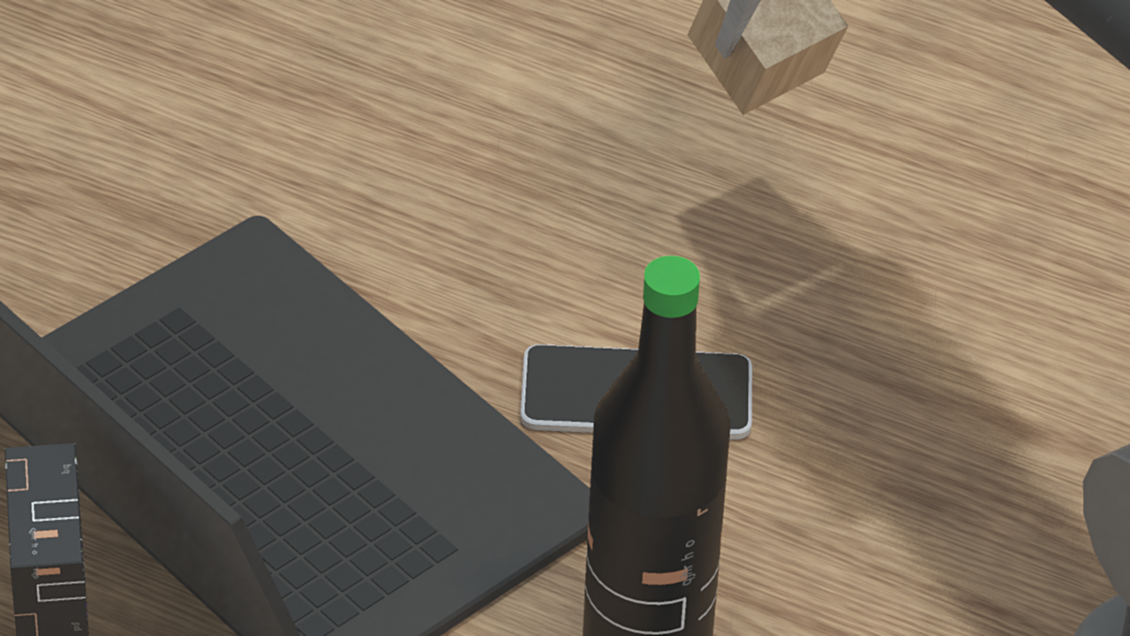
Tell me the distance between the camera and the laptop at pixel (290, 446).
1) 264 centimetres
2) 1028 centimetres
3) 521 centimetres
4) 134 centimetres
1
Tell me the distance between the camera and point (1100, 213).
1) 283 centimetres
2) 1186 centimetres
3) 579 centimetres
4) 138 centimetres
1
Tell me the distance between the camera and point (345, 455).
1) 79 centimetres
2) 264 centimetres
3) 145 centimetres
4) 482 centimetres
2
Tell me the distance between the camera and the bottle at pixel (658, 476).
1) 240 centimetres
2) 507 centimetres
1
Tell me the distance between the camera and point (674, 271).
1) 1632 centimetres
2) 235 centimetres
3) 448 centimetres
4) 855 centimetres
2
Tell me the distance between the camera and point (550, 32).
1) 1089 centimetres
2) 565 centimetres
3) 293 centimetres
3
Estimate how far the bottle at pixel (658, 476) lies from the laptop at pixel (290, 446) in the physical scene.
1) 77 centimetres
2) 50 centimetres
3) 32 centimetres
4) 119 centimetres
3
